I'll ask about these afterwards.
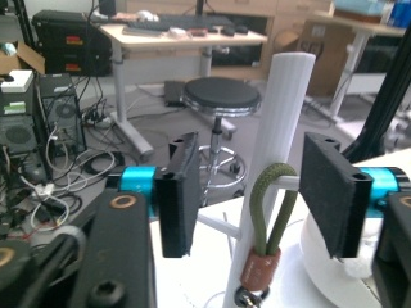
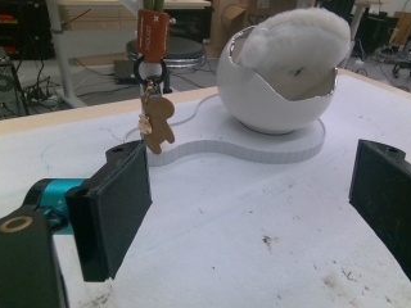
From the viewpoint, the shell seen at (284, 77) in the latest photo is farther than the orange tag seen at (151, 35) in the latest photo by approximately 0.07 m.
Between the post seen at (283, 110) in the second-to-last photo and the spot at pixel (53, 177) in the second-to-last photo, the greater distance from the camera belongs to the spot at pixel (53, 177) in the second-to-last photo.
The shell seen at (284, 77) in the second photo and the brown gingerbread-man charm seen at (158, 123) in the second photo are 0.14 m apart.
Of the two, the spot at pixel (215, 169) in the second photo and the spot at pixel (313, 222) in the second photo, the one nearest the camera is the spot at pixel (313, 222) in the second photo.
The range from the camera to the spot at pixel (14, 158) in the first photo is 1.25 m.
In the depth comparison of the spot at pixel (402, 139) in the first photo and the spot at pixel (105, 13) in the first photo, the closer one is the spot at pixel (105, 13) in the first photo.
